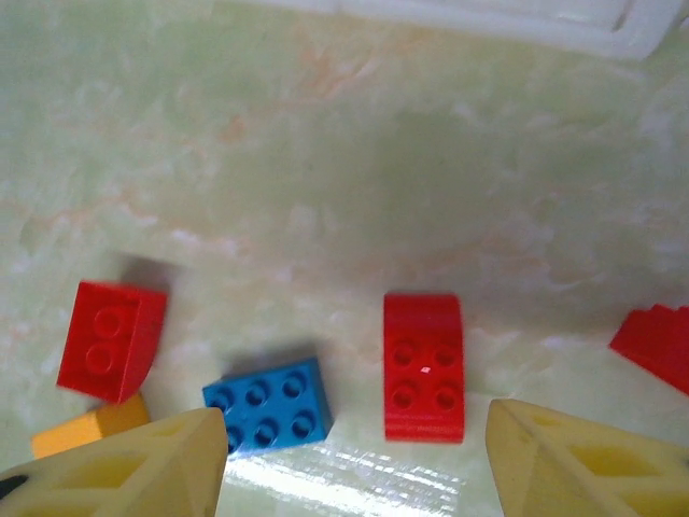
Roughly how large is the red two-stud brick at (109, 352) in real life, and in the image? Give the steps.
Physical size ~ 5.0 cm
Endpoints: (99, 398), (125, 285)
Size in pixels = sqrt((125 - 99)**2 + (398 - 285)**2) = 116 px
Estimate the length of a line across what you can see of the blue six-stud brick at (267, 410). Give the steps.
Physical size ~ 3.2 cm
Endpoints: (258, 371), (277, 448)
Size in pixels = sqrt((277 - 258)**2 + (448 - 371)**2) = 79 px
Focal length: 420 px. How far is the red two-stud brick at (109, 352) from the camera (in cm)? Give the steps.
Distance = focal length * physical size / size in pixels = 420 * 5.0 / 116 = 18.1 cm
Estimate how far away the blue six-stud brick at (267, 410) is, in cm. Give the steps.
Distance = focal length * physical size / size in pixels = 420 * 3.2 / 79 = 17.0 cm
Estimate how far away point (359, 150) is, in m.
0.19
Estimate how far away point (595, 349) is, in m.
0.18
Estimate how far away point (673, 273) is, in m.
0.17
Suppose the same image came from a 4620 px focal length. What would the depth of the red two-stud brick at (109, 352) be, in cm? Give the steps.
Distance = focal length * physical size / size in pixels = 4620 * 5.0 / 116 = 199.1 cm
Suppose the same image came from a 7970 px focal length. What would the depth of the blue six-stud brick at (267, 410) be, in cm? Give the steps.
Distance = focal length * physical size / size in pixels = 7970 * 3.2 / 79 = 322.8 cm
